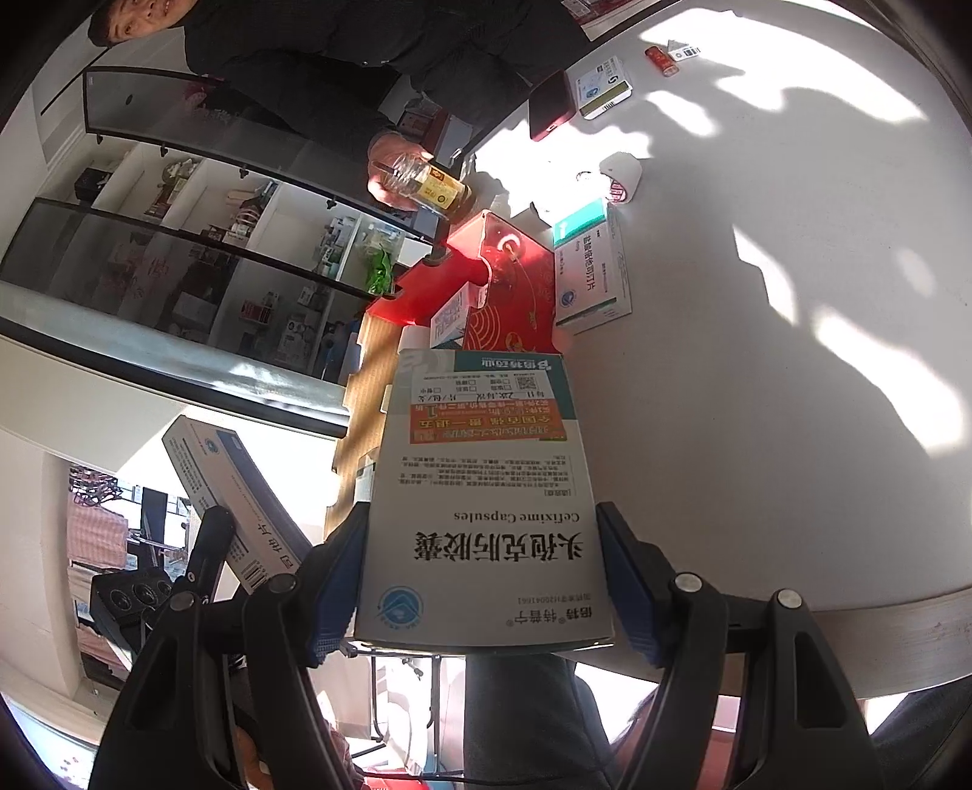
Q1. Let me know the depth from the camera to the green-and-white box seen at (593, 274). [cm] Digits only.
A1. 24.8

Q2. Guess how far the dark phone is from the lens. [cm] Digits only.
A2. 36.6

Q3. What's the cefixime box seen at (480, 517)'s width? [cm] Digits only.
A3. 6.9

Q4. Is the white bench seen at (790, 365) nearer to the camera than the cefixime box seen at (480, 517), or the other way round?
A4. cefixime box

